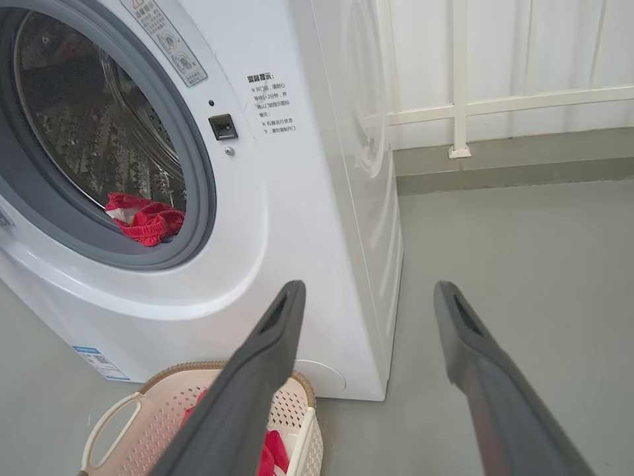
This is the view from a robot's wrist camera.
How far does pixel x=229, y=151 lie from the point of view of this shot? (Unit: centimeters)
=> 35.0 centimeters
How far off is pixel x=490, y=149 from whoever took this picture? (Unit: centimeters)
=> 119.4 centimeters
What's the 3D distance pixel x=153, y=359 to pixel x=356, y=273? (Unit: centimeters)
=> 46.8 centimeters
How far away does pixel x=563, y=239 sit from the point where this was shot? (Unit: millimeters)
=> 785 millimeters
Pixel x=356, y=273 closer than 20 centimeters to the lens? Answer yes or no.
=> No
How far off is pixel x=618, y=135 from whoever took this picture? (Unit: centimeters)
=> 103.8 centimeters
